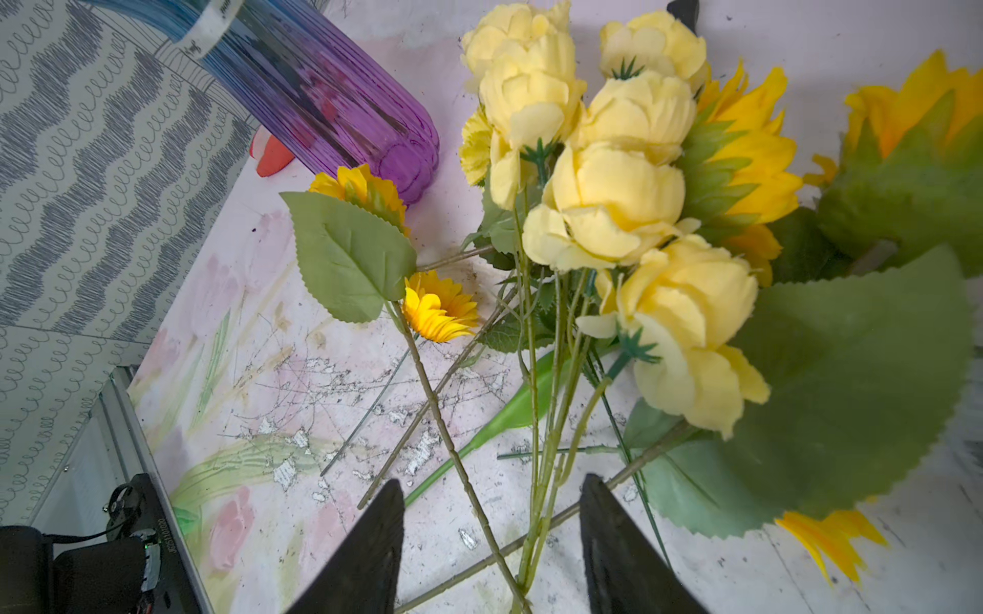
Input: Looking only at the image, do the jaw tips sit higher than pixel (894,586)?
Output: Yes.
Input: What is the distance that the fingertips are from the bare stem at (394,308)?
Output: The fingertips are 16.1 cm from the bare stem at (394,308).
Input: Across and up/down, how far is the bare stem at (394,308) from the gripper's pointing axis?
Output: In gripper coordinates, pointing the fingers straight at the bare stem at (394,308) calls for a shift of 6.5 cm left and 2.2 cm down.
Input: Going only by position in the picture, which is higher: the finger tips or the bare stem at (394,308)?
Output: In the picture, the bare stem at (394,308) appears higher than the finger tips.
